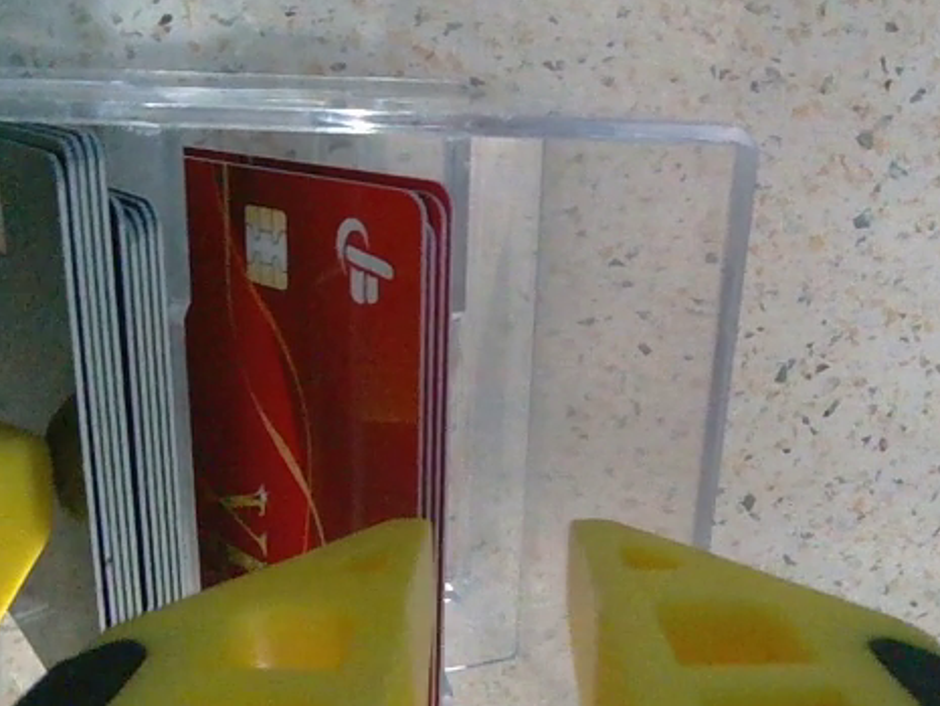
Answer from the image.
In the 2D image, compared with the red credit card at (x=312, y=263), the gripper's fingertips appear lower.
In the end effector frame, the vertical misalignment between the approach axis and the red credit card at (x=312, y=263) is 28 millimeters up.
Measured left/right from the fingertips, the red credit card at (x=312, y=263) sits 24 millimeters to the left.
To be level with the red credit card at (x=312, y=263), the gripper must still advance 22 millimeters.
